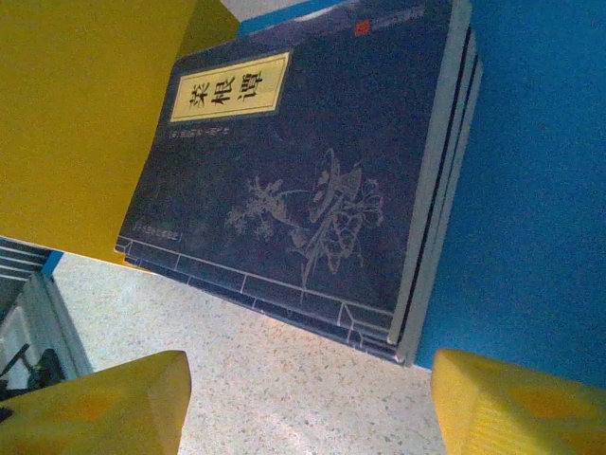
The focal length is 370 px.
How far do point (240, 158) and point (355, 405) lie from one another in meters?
0.216

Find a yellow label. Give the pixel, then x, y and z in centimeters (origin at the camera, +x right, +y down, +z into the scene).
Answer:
(229, 90), at (-3.9, -7.4, 19.4)

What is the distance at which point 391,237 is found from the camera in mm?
122

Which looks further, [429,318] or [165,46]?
[165,46]

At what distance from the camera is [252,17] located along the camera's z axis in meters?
0.270

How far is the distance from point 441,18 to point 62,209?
20.5 centimetres

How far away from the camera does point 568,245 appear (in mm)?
116

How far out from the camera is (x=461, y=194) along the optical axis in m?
0.142

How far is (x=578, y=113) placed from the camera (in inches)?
4.95

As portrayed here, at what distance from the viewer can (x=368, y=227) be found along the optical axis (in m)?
0.128

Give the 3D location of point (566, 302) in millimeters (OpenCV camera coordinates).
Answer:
(80, 22, 112)

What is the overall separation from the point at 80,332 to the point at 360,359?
0.462 m

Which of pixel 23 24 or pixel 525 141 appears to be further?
pixel 23 24

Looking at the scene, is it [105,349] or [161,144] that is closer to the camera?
[161,144]

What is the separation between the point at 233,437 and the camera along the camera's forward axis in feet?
1.126

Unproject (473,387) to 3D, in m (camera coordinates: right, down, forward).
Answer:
(0.033, 0.030, 0.072)

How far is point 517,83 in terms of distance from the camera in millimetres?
141

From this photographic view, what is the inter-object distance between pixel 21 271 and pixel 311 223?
79.0 cm
